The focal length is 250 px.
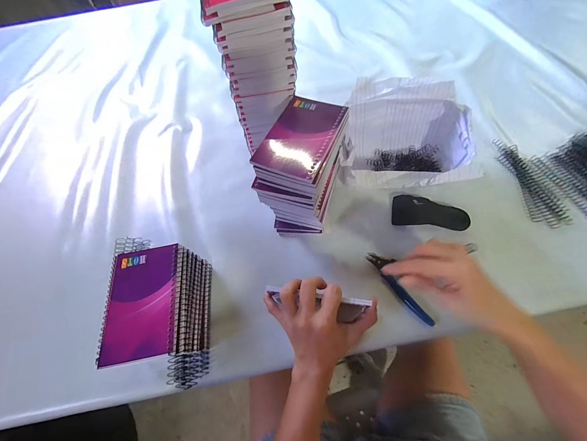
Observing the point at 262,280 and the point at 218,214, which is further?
the point at 218,214

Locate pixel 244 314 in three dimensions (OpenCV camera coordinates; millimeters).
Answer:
(-75, 144, 391)

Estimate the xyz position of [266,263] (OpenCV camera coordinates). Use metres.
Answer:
(-0.046, 0.072, 0.428)

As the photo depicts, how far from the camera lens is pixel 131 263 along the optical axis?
12.86 inches

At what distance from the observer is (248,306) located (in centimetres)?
39.7

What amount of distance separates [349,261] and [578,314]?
4.219 feet

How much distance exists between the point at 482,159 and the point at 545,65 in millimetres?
349

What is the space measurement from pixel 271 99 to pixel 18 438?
134.7 centimetres

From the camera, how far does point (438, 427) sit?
16.52 inches

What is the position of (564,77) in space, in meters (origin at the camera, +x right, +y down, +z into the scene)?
(0.606, -0.318, 0.569)

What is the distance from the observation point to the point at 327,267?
0.42 metres

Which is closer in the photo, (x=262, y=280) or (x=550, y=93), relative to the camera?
(x=262, y=280)

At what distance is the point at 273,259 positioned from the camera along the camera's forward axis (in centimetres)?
43.0

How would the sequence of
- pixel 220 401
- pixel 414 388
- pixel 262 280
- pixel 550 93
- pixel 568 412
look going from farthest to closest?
pixel 220 401, pixel 550 93, pixel 414 388, pixel 262 280, pixel 568 412

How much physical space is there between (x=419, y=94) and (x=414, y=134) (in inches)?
3.42

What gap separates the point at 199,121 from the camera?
604mm

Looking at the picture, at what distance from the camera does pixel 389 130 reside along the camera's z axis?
48.5 centimetres

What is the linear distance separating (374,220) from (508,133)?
347 millimetres

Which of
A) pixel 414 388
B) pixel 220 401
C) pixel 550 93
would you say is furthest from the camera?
pixel 220 401

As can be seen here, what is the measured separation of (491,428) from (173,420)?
3.776 ft

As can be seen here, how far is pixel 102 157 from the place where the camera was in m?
0.57

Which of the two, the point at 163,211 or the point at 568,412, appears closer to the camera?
the point at 568,412

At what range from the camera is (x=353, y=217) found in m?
0.45
